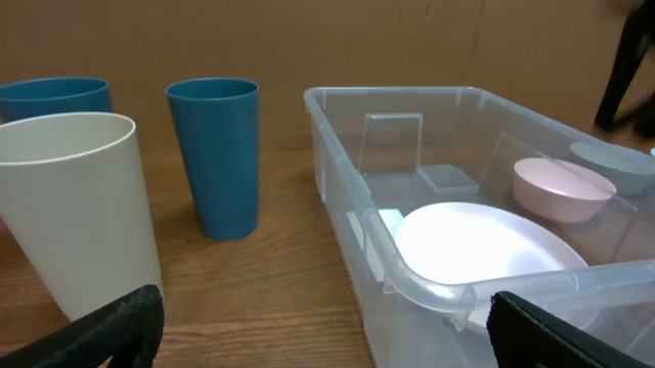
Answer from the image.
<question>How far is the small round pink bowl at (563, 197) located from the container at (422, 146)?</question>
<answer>21.0 centimetres</answer>
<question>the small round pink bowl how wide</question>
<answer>6.7 centimetres</answer>
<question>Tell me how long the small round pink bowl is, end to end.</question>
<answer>11.0 centimetres</answer>
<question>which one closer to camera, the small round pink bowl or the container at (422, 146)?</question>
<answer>the small round pink bowl</answer>
